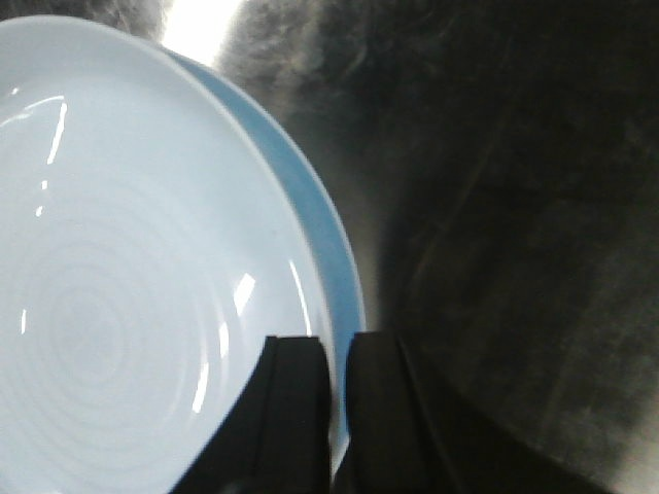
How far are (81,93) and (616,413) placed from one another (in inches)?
7.47

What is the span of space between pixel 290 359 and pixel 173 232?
0.064 metres

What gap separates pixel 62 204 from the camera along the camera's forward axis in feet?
0.490

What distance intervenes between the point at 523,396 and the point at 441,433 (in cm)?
11.0

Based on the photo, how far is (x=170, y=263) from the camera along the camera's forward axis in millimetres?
144

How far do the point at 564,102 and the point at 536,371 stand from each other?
0.087 metres

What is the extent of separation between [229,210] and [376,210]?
0.055m

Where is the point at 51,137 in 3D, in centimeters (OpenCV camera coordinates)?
(-8.0, -2.6, 14.9)

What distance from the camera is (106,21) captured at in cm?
18.4

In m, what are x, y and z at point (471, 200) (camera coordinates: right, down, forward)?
(0.046, -0.009, 0.167)

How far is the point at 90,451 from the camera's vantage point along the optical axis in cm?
15.4

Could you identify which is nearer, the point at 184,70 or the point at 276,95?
the point at 184,70

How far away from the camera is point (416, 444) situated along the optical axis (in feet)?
0.247

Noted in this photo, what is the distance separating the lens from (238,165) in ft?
0.443

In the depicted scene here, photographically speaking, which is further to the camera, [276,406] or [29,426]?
[29,426]

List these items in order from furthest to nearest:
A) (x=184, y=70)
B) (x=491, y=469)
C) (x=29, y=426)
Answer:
(x=29, y=426) → (x=184, y=70) → (x=491, y=469)

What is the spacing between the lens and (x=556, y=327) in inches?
6.56

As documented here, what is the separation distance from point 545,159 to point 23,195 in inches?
6.27

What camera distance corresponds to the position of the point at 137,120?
141 millimetres

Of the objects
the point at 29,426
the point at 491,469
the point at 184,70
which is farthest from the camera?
the point at 29,426

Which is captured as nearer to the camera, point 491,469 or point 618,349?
point 491,469

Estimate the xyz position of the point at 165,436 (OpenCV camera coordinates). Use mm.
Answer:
(-47, 60, 147)

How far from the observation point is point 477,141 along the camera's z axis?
16.6 cm
